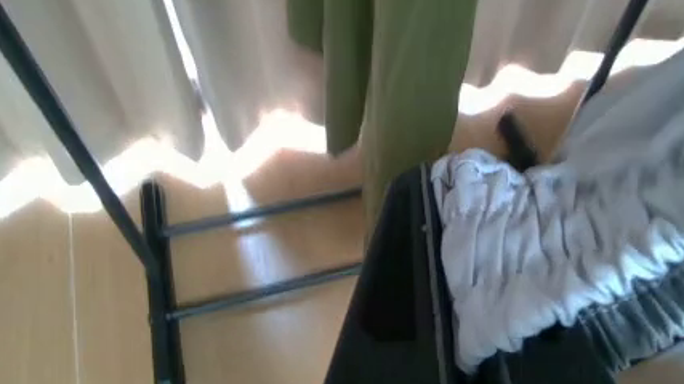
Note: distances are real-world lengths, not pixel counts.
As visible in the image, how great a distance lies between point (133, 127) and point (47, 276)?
0.918ft

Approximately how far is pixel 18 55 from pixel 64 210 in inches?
19.65

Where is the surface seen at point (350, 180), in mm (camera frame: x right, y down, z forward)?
(18, -23, 1000)

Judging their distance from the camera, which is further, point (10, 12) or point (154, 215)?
point (154, 215)

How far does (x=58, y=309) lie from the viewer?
2.845 feet

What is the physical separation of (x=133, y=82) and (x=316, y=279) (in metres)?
0.418

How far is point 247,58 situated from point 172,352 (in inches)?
18.64

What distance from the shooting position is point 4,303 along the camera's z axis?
87.5cm

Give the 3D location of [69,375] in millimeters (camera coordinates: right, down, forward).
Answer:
(-403, 274, 812)

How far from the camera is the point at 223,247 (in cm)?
92.4

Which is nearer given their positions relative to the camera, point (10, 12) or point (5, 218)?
point (10, 12)

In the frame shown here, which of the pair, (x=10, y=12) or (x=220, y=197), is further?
(x=220, y=197)

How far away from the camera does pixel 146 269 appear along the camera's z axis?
85.0cm

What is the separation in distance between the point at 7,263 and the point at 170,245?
0.842 feet

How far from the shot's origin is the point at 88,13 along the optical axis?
73.6 centimetres

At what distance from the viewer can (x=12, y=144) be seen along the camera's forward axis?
900mm

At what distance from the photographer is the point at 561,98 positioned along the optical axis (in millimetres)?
1095

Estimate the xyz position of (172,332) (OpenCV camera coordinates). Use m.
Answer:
(-0.260, 0.218, 0.833)

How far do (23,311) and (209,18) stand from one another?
21.42 inches

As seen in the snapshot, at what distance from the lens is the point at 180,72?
2.699 ft

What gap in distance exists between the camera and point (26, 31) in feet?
2.420
